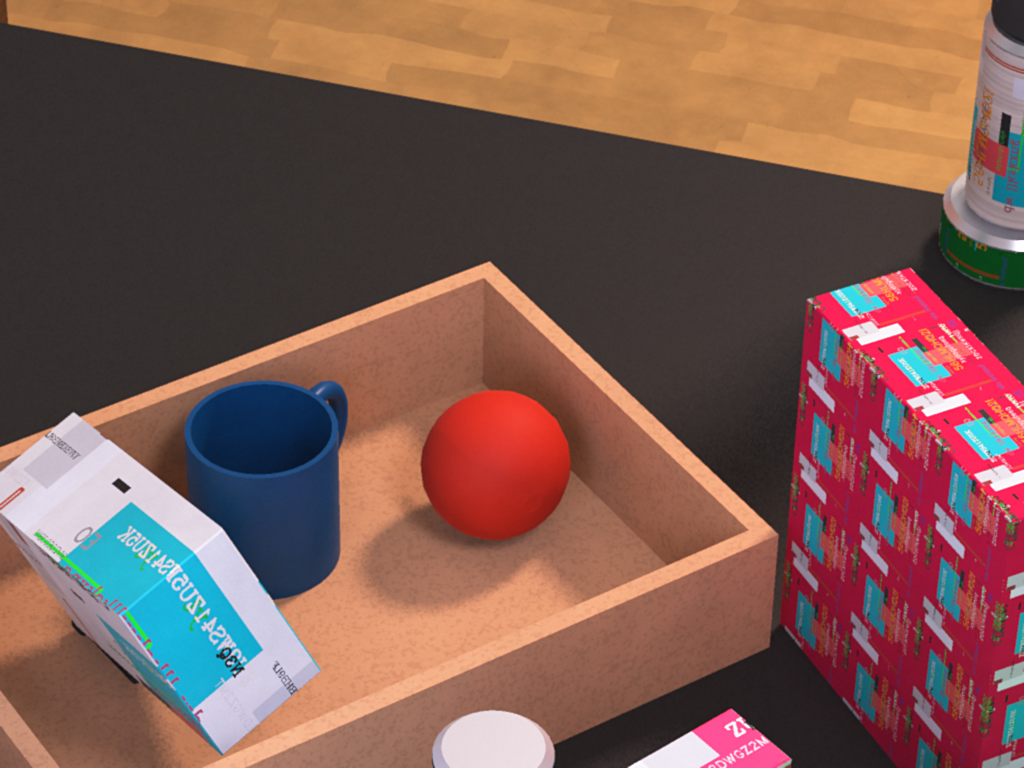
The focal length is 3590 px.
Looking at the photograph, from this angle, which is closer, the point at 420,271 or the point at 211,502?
the point at 211,502

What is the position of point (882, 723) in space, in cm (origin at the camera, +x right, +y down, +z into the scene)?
(17.9, 16.4, 173.6)

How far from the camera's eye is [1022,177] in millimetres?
1987

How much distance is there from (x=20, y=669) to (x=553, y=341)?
0.32 meters

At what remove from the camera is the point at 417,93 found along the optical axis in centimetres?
345.3

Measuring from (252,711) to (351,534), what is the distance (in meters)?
0.22

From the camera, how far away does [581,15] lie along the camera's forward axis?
356.4 cm

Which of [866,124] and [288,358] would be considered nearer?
[288,358]

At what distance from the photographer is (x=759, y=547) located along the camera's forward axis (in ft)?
5.74

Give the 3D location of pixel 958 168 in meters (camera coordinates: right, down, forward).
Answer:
(0.419, -0.202, 3.370)

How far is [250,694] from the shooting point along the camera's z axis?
65.01 inches

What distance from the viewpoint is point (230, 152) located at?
2.12 meters

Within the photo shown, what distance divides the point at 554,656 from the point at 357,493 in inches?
8.47

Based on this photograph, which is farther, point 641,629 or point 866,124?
point 866,124

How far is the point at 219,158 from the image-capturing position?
2119mm

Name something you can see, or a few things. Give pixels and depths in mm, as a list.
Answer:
- box [152, 582]: 1608 mm

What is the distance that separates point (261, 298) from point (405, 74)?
148.5 cm

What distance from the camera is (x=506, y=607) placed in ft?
5.96
